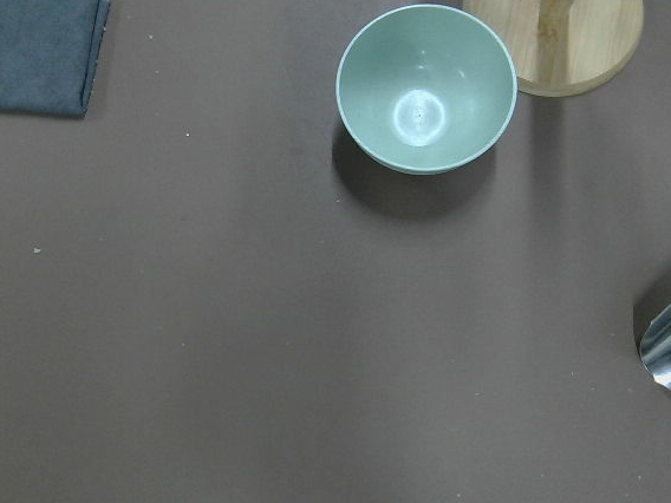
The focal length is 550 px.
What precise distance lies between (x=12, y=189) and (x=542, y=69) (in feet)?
1.522

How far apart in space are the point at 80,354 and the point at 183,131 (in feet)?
0.675

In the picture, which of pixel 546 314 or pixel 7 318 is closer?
pixel 546 314

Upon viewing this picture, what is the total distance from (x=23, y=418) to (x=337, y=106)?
36.5cm

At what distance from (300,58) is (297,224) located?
0.488ft

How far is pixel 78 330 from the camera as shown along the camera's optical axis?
1.478 ft

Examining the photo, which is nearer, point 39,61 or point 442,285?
point 442,285

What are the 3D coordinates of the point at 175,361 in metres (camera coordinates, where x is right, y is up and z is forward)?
(-0.129, -0.089, 0.440)

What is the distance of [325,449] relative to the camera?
16.53 inches

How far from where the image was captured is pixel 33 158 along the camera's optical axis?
48.0 cm

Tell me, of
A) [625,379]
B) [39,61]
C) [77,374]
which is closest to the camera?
[625,379]

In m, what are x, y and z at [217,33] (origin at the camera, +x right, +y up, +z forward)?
(-0.105, 0.194, 0.488)

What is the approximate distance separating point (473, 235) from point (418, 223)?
44 millimetres

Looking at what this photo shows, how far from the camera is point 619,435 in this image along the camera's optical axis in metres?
0.406

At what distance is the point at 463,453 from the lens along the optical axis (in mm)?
412

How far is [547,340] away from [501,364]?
0.040 m

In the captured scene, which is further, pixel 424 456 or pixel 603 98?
pixel 603 98

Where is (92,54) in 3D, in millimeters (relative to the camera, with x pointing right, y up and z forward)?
(-216, 175, 488)

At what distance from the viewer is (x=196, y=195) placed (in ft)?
1.521

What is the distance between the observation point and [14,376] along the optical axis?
447 mm

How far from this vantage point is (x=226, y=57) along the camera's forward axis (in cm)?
48.4

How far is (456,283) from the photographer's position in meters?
0.435

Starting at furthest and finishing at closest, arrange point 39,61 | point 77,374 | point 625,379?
point 39,61 → point 77,374 → point 625,379
